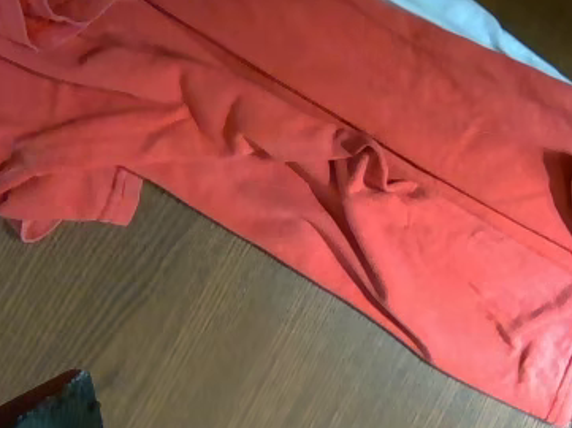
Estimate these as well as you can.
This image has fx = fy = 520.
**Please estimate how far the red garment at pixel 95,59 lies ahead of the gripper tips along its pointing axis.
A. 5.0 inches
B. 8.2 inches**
B

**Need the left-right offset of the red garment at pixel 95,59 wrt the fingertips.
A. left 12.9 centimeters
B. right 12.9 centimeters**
A

